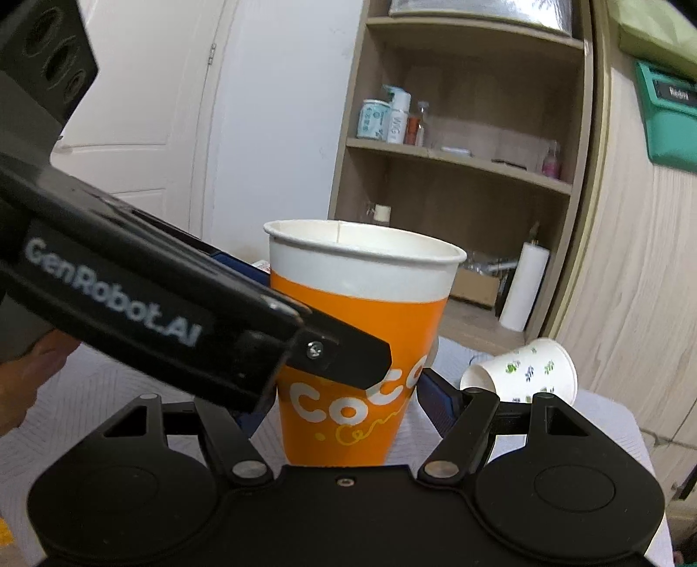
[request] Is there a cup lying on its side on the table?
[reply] Yes, there is.
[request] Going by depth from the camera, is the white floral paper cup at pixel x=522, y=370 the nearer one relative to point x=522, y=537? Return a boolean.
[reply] false
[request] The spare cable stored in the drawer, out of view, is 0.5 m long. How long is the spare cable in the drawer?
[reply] 0.5 m
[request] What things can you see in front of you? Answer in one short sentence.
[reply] I can see two paper cups on a covered table, a shelf unit with bottles and a white roll, and a white door.
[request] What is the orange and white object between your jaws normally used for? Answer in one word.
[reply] Drinking
